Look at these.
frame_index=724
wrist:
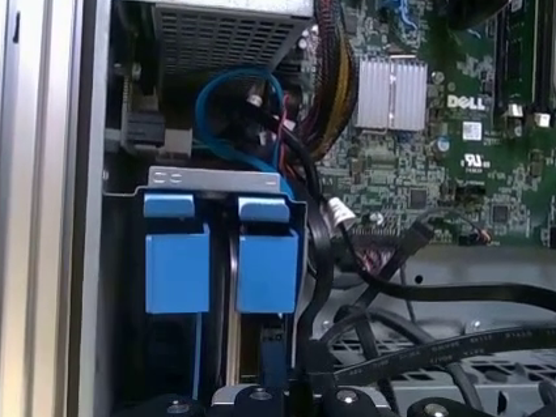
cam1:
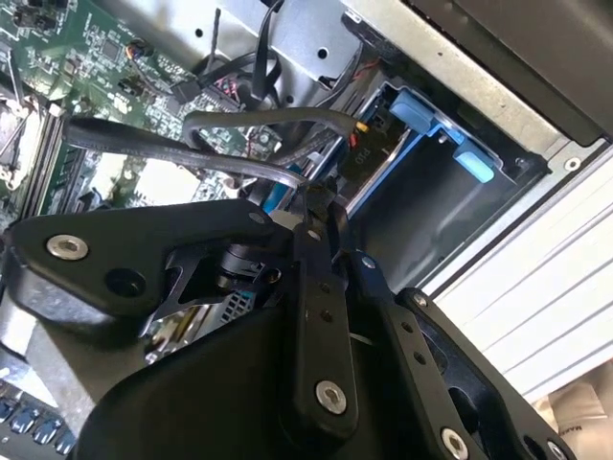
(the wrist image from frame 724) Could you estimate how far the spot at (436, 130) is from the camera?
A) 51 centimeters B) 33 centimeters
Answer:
B)
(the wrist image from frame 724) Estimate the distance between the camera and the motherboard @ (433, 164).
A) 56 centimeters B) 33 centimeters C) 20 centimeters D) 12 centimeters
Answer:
B)
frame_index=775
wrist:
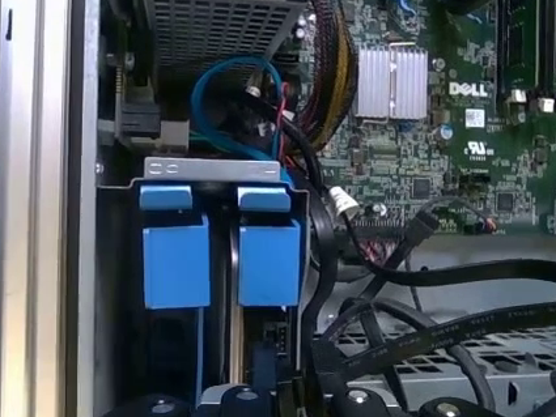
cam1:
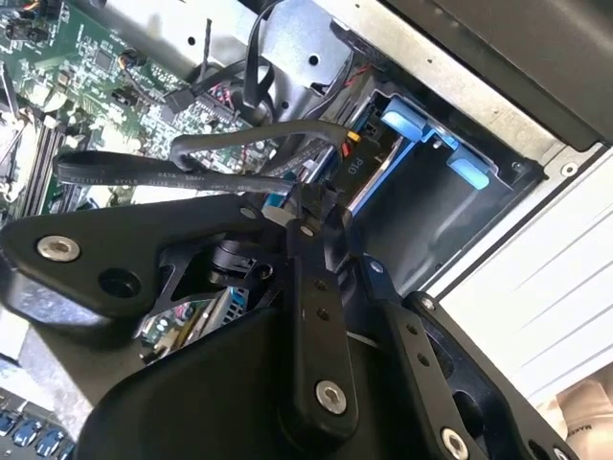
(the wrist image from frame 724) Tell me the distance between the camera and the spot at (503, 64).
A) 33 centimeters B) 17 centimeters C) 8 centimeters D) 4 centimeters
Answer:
A)
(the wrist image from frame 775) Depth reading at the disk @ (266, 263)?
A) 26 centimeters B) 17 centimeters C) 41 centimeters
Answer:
B)
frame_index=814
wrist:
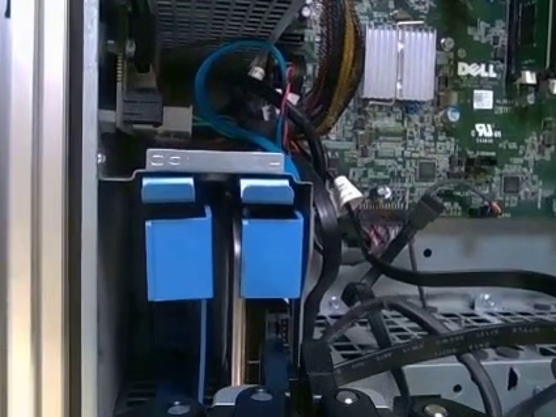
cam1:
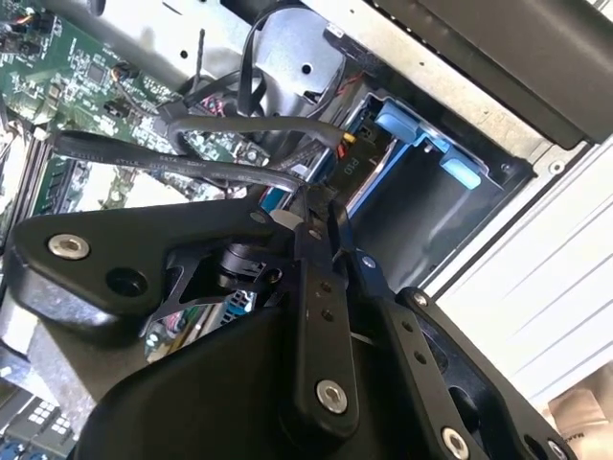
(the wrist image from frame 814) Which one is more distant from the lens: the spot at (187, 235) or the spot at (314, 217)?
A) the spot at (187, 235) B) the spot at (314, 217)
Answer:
B)
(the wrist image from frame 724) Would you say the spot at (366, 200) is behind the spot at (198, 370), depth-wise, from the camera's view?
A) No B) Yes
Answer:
B)
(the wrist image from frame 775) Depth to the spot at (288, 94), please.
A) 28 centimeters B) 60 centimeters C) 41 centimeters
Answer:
A)
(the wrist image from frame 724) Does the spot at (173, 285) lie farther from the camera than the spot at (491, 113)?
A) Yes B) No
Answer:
B)
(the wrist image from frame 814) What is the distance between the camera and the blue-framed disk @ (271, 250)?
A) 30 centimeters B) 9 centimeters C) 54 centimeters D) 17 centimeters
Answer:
D)
